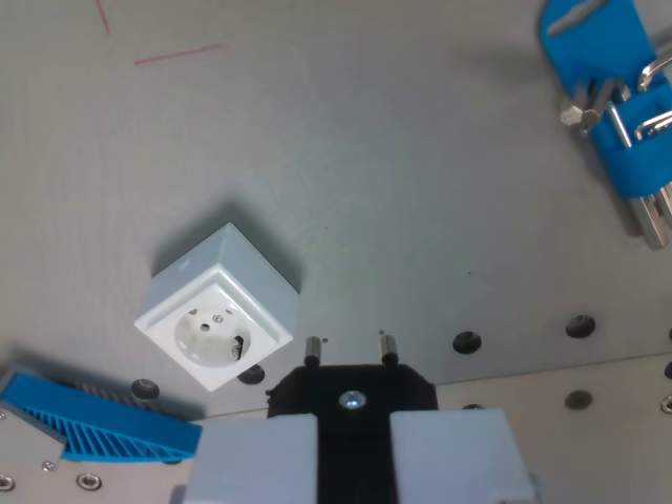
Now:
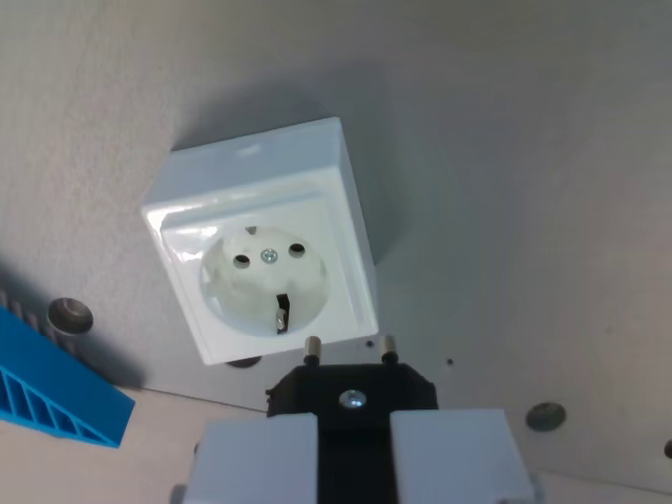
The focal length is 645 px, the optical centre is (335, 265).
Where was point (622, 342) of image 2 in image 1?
[482, 280]
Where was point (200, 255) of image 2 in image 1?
[172, 335]
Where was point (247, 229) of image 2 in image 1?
[189, 312]
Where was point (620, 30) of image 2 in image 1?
[355, 113]
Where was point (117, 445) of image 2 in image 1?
[196, 456]
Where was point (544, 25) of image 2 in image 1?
[311, 130]
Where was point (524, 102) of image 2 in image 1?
[326, 172]
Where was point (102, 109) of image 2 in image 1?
[106, 272]
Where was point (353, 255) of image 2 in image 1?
[251, 304]
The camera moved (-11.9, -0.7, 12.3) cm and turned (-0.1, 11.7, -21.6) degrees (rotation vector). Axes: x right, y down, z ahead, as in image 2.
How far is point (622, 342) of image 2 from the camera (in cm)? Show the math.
In image 1: (482, 280)
Lens distortion: small
With the camera's turn undone = (482, 280) rotated by (0.1, -11.7, 21.6) degrees = (336, 306)
Disparity in x = 336 - 622 = -286 px
Pixels from centre = 336 - 335 = 1 px
Depth = (focal length * move right - pixels from centre * move ahead) / disparity = (645 * (-11.9) - 1 * 12.3) / (-286) = (-7675.5 - 12.3) / (-286) = -7687.8 / (-286) = 26.9 cm
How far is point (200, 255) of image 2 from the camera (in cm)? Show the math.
In image 1: (172, 335)
Lens distortion: small
With the camera's turn undone = (172, 335) rotated by (0.1, -11.7, 21.6) degrees = (9, 243)
Disparity in x = 9 - 200 = -191 px
Pixels from centre = 9 - 335 = -326 px
Depth = (focal length * move right - pixels from centre * move ahead) / disparity = (645 * (-11.9) - (-326) * 12.3) / (-191) = (-7675.5 - (-4009.8)) / (-191) = -3665.7 / (-191) = 19.2 cm
